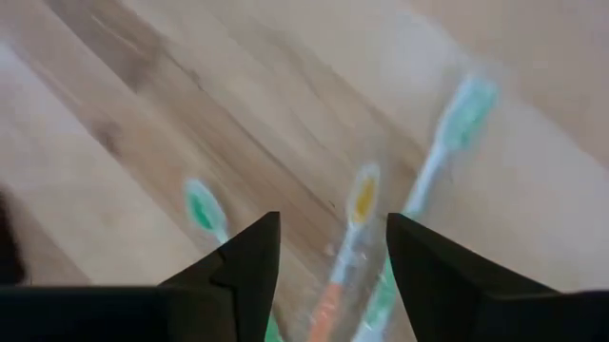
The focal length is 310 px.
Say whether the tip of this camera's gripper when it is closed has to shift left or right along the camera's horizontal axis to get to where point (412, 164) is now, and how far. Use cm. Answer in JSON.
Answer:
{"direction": "right", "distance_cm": 4.0}

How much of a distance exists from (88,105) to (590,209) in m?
0.27

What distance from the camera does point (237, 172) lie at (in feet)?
0.56

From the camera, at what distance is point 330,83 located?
0.489ft

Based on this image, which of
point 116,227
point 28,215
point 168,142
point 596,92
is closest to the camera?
point 596,92

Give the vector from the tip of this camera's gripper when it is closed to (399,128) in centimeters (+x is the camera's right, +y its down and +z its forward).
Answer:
(3.3, -3.9, 3.4)

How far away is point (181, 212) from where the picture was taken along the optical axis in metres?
0.18

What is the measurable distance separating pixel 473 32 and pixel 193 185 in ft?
0.52

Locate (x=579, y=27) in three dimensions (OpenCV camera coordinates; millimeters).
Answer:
(107, -56, 119)

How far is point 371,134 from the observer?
14.7 centimetres

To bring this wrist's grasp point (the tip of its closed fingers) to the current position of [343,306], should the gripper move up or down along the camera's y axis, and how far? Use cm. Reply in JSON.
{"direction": "down", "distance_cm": 5.3}

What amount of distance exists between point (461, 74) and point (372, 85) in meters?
0.04

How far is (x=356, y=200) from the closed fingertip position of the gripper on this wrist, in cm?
4.7

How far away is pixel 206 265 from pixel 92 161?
0.18 meters

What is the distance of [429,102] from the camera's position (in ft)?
0.45

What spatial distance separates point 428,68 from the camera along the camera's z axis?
5.35 inches

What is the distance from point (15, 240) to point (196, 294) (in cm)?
27.9

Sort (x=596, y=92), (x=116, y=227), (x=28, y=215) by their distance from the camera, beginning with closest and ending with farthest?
(x=596, y=92)
(x=116, y=227)
(x=28, y=215)

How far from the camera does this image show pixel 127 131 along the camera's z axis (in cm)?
18.8

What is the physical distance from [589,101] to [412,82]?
68 mm

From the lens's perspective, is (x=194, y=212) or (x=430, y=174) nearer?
(x=430, y=174)

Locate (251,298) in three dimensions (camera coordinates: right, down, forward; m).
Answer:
(-0.012, 0.029, 0.070)

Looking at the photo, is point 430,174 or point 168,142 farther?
point 168,142

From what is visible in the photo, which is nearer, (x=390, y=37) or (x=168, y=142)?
(x=390, y=37)

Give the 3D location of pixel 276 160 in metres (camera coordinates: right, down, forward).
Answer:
(-0.015, -0.006, 0.162)

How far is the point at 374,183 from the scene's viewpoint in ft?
0.49

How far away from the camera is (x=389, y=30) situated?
0.14 m
